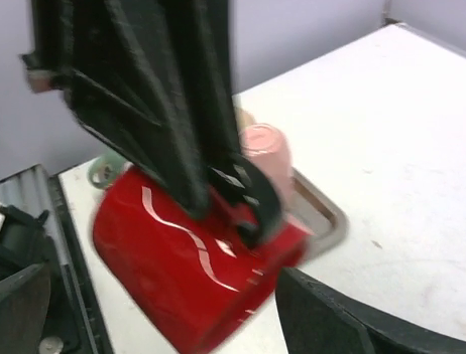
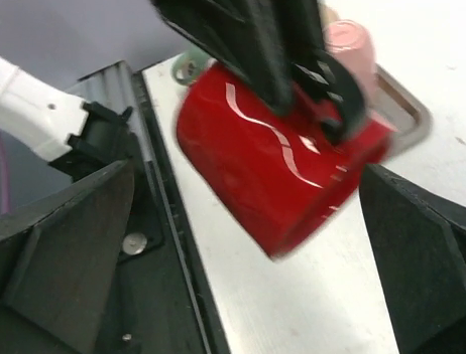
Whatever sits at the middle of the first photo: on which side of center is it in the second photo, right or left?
Right
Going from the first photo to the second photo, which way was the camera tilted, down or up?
Down
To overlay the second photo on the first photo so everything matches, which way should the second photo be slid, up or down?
Down
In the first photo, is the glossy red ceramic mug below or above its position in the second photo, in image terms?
Below
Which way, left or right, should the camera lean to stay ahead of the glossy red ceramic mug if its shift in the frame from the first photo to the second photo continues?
Right
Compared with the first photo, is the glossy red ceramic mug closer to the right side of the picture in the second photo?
Yes
